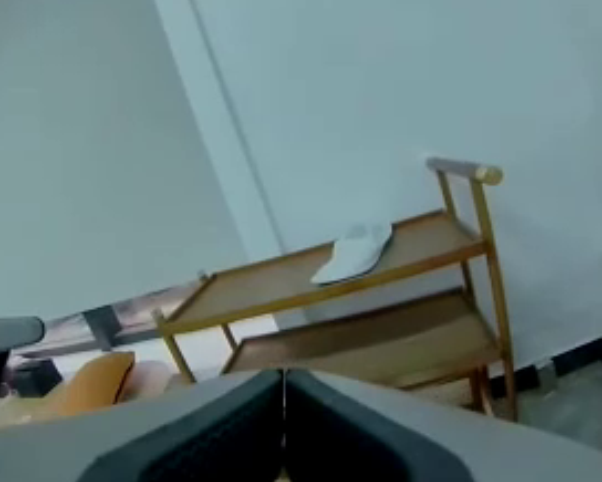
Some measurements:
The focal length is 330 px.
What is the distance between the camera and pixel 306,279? 65.8 cm from the camera.
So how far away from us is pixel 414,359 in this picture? Estimated at 65.9 cm.
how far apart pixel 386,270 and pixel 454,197 Best guess: 33.5 cm.
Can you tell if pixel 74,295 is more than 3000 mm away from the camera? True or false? false
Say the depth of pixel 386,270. Its depth is about 56.0 cm.
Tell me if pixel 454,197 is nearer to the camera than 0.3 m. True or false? false
